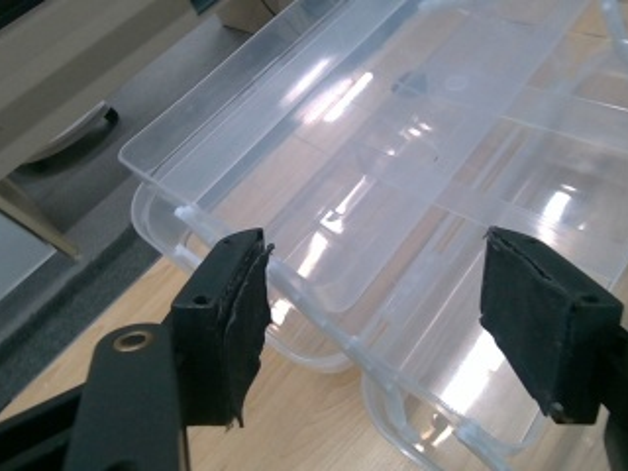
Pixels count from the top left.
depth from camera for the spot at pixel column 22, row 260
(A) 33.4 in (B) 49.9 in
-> B
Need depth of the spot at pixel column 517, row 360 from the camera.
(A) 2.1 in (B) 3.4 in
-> B
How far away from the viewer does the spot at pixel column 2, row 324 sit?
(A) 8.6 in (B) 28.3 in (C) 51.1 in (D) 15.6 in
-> C
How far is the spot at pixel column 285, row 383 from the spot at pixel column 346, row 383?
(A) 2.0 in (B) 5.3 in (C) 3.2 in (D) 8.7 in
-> A
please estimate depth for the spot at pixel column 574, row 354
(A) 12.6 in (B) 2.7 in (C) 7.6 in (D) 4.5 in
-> B
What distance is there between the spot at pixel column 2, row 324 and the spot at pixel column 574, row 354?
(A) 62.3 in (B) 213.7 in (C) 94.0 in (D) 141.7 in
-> A
